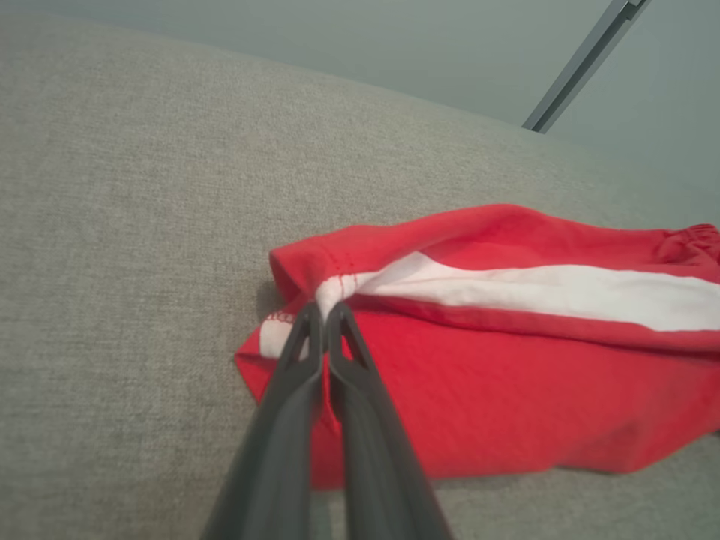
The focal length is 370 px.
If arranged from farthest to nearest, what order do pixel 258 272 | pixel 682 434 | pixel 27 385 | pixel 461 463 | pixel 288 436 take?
pixel 682 434 → pixel 258 272 → pixel 461 463 → pixel 27 385 → pixel 288 436

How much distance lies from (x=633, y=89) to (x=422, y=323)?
0.848 m

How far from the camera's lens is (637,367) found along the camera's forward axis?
0.165 metres

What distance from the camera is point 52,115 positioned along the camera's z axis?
156mm

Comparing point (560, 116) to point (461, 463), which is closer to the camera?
point (461, 463)

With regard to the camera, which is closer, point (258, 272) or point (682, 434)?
point (258, 272)

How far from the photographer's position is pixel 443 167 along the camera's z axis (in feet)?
0.814

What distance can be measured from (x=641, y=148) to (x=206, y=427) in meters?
1.045

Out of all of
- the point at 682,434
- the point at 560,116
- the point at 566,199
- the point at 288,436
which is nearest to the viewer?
the point at 288,436

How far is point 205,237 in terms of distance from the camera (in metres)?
0.142

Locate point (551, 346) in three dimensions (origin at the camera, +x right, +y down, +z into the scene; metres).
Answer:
(0.080, 0.032, 0.157)

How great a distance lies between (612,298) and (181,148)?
0.694 ft

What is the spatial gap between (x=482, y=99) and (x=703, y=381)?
2.077ft

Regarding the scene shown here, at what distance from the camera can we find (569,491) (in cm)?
13.3

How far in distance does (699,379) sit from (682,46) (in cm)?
78.4

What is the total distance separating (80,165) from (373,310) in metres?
0.133

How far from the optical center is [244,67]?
25.4 centimetres

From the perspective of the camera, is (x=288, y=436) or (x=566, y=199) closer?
(x=288, y=436)

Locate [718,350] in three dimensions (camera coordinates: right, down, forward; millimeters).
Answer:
(177, 40, 185)

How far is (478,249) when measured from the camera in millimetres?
174

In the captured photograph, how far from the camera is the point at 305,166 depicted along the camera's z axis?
0.194 metres

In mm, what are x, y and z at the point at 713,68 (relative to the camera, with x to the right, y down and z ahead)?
(663, -378, 711)

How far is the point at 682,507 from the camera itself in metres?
0.149
